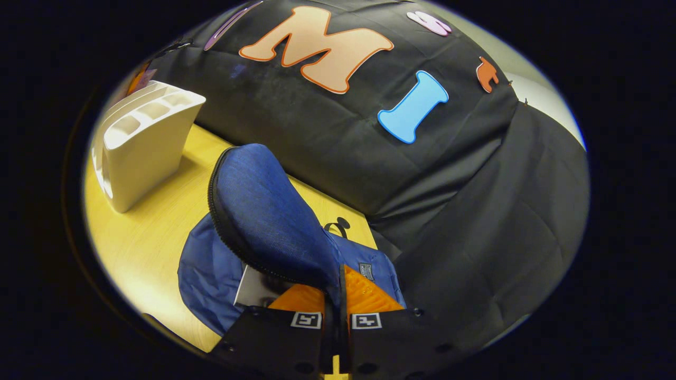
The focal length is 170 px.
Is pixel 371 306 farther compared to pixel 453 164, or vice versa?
pixel 453 164

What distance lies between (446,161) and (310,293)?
587 millimetres

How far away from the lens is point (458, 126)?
0.414m

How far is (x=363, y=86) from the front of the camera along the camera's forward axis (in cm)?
34.2

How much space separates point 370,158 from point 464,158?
14.66 inches

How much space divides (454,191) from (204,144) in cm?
89.4

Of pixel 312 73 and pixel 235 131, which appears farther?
pixel 235 131

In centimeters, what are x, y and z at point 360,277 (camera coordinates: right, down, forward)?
(1.7, 7.2, 11.2)

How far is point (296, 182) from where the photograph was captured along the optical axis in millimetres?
518

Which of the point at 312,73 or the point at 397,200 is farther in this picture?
the point at 397,200

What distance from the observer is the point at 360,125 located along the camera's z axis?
1.347 ft

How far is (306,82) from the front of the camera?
1.079ft

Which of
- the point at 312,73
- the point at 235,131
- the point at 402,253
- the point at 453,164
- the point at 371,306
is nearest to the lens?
the point at 371,306

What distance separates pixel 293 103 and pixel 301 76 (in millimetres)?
86

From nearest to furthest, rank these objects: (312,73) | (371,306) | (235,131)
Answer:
(371,306)
(312,73)
(235,131)

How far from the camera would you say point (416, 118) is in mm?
398

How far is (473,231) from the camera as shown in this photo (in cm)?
45.9

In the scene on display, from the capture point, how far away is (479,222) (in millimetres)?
452

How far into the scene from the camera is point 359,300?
8.3 centimetres

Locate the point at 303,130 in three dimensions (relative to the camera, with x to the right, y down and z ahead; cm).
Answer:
(-9.3, -19.3, 41.5)

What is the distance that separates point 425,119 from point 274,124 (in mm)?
431

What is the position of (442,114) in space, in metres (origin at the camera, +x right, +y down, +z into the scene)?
(0.317, -0.277, 0.390)

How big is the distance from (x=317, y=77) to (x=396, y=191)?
0.465 m
